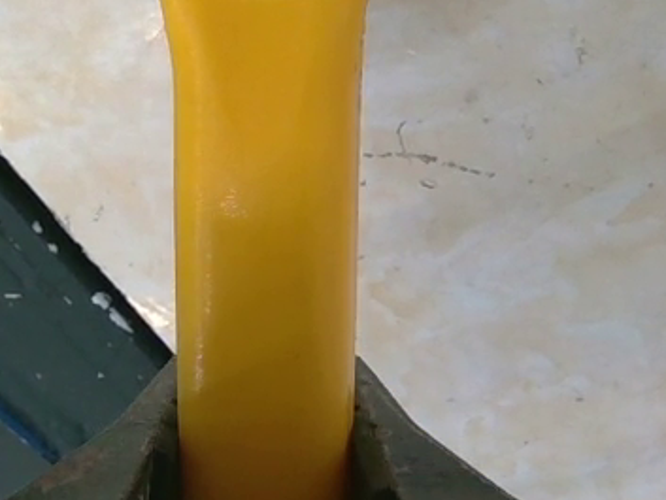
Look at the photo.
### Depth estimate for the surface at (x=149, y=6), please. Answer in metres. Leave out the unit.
0.174

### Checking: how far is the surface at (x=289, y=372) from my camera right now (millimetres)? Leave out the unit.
95

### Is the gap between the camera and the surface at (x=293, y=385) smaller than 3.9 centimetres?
nope

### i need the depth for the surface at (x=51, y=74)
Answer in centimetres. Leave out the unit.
18.5

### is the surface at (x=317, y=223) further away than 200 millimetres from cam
nope

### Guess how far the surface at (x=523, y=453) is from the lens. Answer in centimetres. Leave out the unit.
27.8

